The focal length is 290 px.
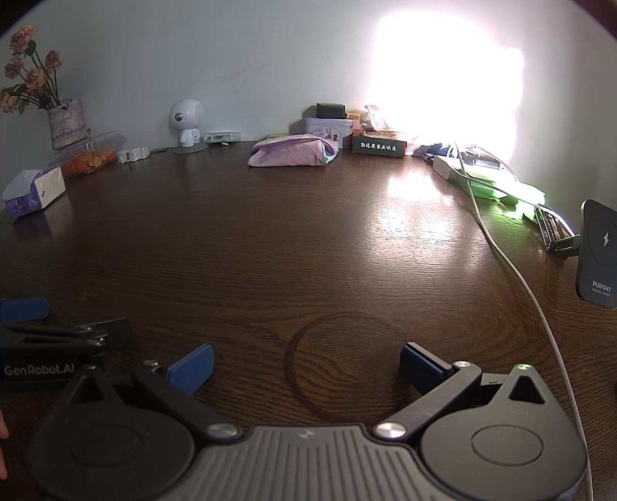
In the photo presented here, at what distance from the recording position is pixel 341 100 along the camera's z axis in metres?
0.563

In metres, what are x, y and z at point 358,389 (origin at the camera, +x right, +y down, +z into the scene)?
(0.026, 0.058, 0.142)

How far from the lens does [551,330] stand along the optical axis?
6.49 inches

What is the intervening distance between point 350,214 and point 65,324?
0.295 metres

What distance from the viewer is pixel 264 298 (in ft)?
0.650

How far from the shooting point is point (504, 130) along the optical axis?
0.510 m

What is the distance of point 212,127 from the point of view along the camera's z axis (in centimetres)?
64.2

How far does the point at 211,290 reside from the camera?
0.204 metres

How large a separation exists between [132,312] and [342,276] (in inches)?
6.38

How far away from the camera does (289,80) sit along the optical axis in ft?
1.803

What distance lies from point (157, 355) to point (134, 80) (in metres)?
0.838

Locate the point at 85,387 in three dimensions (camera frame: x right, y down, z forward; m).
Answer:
(-0.070, 0.034, 0.064)

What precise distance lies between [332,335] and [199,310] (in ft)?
0.303

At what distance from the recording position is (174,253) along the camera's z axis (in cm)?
24.5

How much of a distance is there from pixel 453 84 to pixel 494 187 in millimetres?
345

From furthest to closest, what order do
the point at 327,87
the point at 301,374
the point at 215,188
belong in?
the point at 327,87 > the point at 215,188 > the point at 301,374

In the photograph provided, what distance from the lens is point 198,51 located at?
510mm

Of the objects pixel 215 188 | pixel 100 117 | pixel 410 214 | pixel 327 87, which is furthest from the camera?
pixel 100 117

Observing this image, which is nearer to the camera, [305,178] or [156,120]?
[305,178]

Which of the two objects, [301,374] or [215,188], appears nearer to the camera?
[301,374]

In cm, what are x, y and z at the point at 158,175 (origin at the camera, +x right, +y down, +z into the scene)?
(-27.8, -19.3, 45.6)

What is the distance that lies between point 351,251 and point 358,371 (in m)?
0.120

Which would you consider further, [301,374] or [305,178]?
[305,178]
